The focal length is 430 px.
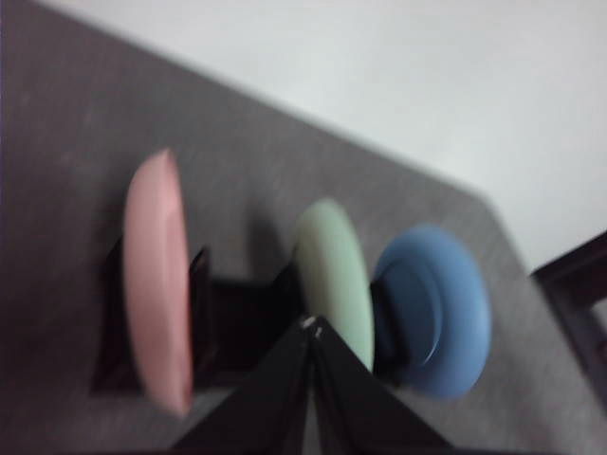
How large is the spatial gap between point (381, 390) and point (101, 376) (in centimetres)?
31.6

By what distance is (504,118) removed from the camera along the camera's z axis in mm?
885

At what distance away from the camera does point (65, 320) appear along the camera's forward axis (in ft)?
1.20

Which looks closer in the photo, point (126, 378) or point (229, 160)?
point (126, 378)

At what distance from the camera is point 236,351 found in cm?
43.9

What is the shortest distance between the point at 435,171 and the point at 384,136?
18.7cm

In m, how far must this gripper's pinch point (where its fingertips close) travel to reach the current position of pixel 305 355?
0.01

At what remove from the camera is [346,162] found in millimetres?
804

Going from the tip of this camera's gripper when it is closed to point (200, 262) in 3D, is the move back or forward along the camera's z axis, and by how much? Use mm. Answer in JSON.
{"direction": "forward", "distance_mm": 276}

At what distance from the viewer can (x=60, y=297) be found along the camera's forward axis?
37.4cm

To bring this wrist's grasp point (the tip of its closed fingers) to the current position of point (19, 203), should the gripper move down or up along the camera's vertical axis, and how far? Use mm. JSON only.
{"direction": "up", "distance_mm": 52}

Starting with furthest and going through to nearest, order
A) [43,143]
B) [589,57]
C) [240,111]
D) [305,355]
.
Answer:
[589,57], [240,111], [43,143], [305,355]

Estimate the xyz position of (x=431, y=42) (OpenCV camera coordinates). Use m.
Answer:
(0.199, -0.309, 0.718)

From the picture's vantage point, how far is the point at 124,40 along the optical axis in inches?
24.35

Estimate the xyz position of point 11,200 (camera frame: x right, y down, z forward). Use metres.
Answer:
(-0.273, -0.025, 0.395)

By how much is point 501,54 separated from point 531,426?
0.62 meters

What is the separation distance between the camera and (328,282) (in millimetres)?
355

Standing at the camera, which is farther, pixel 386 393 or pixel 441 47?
pixel 441 47

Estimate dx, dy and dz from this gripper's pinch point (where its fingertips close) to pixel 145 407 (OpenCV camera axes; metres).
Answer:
(-0.140, 0.122, 0.242)

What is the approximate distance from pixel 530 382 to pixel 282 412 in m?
0.80

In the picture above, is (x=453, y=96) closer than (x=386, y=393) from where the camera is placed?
No

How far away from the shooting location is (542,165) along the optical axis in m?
1.03

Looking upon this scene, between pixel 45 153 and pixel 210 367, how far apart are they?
0.28 metres

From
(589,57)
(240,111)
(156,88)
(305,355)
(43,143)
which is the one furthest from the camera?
(589,57)

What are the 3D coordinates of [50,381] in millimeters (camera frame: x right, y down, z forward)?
(-202, 119, 335)

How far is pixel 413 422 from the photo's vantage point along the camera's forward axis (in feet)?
0.24

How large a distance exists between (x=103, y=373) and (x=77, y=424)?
44 mm
